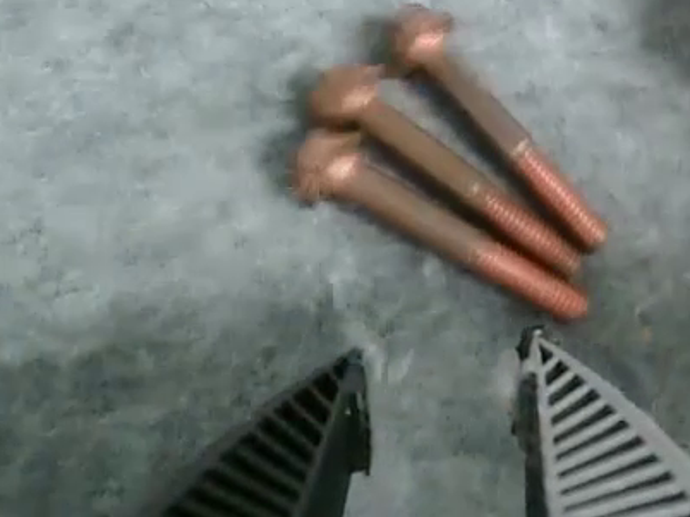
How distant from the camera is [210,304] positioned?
0.176 metres

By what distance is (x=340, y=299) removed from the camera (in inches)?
7.01

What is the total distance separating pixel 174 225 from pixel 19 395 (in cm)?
4.8

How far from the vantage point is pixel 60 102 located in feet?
0.638

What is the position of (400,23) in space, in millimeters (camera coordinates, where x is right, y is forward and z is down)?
(14, 193, -59)

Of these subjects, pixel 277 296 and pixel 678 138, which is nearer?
pixel 277 296

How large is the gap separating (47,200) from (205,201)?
3.5 cm

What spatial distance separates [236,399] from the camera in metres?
0.169

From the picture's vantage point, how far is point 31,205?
0.603 ft

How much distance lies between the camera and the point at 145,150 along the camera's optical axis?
0.624ft

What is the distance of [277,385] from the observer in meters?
0.170

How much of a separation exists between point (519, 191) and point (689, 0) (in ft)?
0.277

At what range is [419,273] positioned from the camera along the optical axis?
18.1 centimetres

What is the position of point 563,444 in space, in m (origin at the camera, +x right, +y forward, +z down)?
(0.029, 0.099, 0.024)

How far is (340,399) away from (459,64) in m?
0.106

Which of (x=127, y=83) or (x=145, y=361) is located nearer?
(x=145, y=361)

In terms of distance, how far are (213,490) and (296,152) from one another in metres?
0.107

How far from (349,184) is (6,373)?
3.25 inches

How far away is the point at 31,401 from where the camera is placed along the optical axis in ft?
0.549

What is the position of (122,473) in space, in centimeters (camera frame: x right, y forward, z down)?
(-4.5, 16.3, 4.4)
